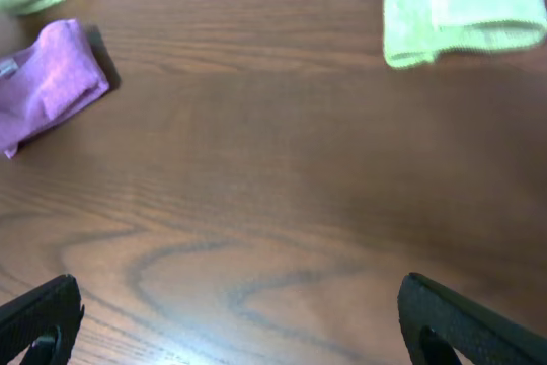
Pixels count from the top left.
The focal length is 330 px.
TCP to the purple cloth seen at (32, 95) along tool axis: 32 cm.
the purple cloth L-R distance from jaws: 24 cm to the left.
